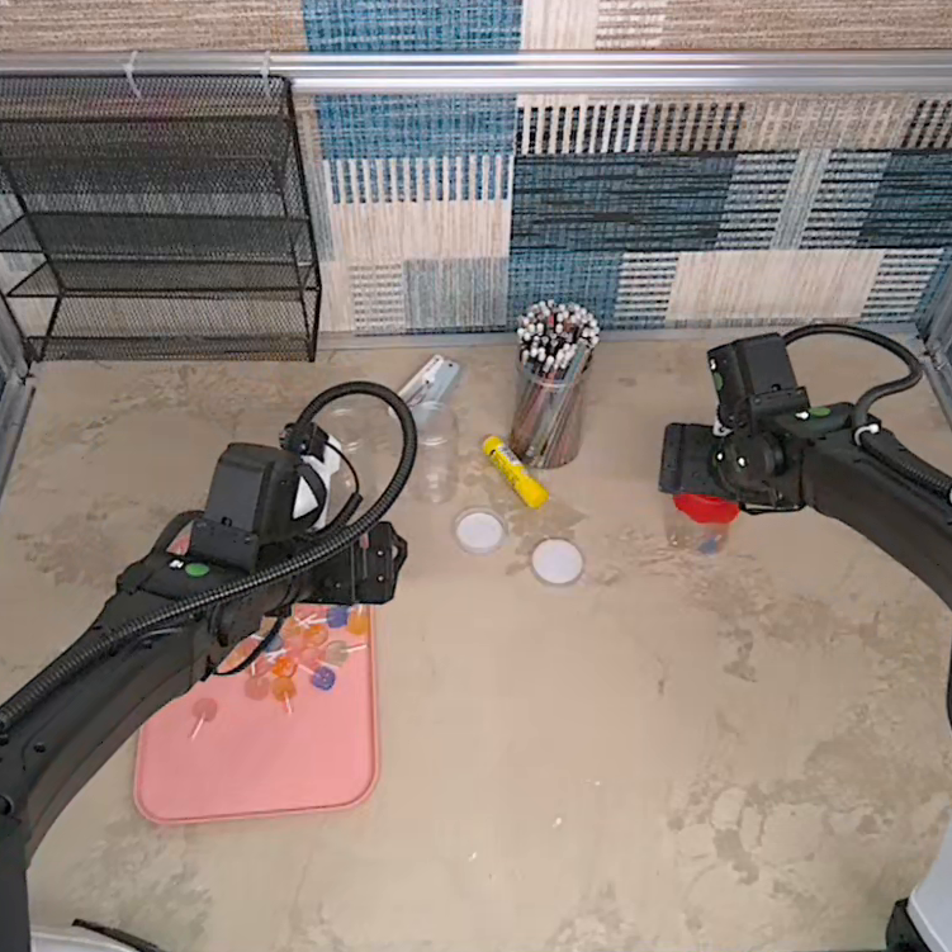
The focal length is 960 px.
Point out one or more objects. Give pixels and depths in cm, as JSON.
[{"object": "translucent white jar lid", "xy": [481, 533], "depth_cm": 104.6}, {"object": "black wire shelf rack", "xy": [119, 217], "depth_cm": 112.6}]
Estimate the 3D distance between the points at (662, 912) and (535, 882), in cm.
10.8
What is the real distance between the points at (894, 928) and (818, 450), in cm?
35.3
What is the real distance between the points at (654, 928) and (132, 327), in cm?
91.1
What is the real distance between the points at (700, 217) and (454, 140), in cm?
31.5
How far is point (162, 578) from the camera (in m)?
0.622
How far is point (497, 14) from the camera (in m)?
0.941
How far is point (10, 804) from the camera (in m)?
0.447
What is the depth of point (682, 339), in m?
1.262
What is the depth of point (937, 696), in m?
0.929
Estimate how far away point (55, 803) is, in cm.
48.6
